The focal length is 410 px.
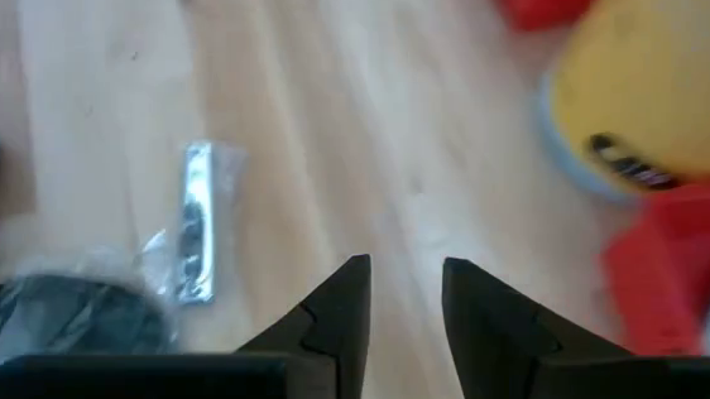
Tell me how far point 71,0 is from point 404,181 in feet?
0.729

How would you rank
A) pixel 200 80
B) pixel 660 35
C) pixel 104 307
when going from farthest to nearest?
1. pixel 200 80
2. pixel 104 307
3. pixel 660 35

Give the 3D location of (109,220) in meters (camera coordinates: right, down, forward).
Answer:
(-0.120, 0.010, 0.203)

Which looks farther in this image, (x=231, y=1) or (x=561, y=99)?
(x=231, y=1)

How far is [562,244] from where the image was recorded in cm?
19.8

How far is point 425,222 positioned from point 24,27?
0.251 m

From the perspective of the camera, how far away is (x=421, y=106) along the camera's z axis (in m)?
0.221

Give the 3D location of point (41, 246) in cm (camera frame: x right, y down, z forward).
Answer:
(-15.0, 2.3, 19.9)

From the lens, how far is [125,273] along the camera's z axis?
195mm

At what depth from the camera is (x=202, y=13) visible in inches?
9.49

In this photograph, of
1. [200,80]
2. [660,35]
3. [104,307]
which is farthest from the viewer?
[200,80]

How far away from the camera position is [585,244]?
19.7cm

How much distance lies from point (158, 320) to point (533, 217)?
0.605 feet

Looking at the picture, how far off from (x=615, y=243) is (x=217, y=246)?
183mm

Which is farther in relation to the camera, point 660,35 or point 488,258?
point 488,258

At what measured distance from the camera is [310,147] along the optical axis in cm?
21.4

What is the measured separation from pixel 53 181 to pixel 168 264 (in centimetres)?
7.6

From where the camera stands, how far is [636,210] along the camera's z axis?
7.96 inches

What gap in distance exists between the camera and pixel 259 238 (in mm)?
200

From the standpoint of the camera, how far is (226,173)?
8.28 inches

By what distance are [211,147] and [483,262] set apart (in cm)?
14.9

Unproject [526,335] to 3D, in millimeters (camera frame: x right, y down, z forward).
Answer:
(27, 21, 63)

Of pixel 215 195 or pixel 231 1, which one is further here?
pixel 231 1
